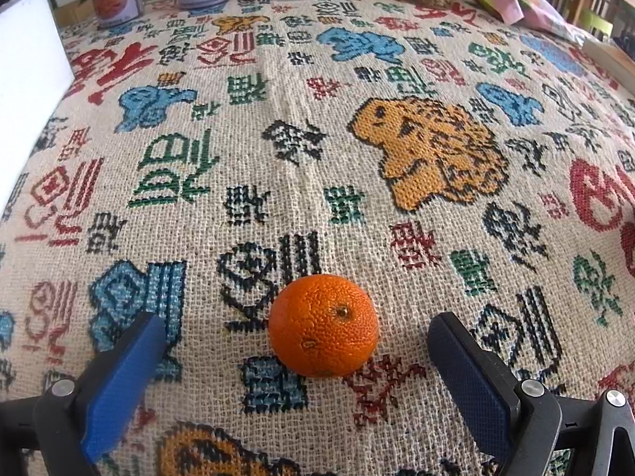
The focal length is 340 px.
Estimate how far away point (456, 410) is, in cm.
9.2
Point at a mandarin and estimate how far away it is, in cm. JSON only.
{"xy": [323, 319], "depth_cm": 9.0}
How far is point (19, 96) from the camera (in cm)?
16.5
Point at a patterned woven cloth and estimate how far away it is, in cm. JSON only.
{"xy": [454, 160], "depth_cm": 16.2}
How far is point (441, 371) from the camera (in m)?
0.094
